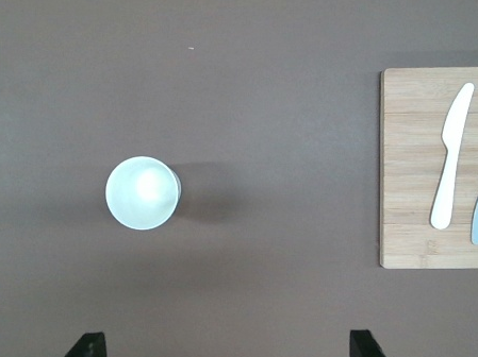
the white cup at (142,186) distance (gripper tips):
367 mm
